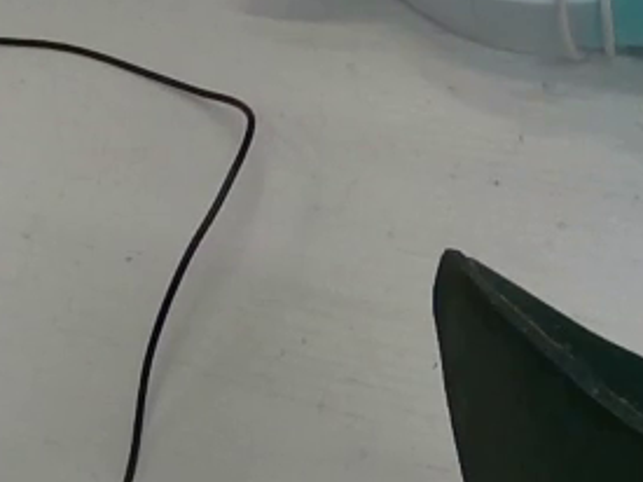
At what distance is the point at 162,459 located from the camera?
0.287m

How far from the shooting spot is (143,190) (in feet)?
1.025

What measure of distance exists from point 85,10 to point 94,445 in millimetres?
159

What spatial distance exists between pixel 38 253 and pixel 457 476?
0.154 m

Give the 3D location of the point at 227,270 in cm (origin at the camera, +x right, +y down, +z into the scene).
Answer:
(-3.1, 0.9, 30.2)

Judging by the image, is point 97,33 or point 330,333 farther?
point 97,33

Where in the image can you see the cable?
[153,352]

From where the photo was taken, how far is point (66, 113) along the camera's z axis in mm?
323

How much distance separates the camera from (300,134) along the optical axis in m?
0.313

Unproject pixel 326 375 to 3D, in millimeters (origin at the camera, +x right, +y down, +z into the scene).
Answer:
(1, 41, 291)

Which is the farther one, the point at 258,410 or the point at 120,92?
the point at 120,92

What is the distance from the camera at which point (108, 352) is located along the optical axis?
298 mm

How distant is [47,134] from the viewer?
1.054 feet

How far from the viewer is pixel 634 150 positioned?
0.992 ft

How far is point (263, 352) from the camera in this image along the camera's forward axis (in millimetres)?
294

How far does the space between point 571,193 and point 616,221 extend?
16 mm

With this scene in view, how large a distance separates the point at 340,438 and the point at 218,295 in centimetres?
5.9
